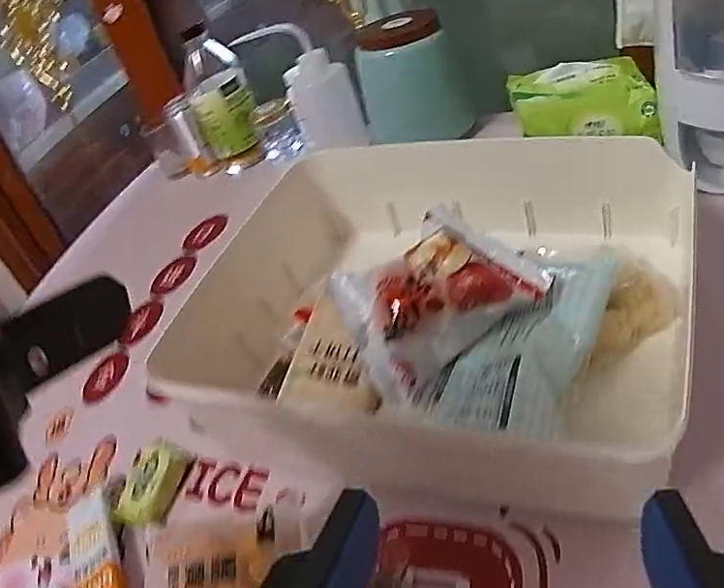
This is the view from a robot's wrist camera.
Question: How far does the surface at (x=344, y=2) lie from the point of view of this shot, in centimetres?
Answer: ~63.2 centimetres

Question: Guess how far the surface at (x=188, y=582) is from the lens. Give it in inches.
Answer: ~11.2 inches

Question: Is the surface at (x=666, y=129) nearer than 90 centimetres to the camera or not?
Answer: yes

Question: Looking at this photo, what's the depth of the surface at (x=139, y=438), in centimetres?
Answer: ~44.4 centimetres

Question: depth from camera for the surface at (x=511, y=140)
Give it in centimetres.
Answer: ~39.8 centimetres

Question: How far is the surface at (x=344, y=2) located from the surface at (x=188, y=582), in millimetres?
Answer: ~601 millimetres

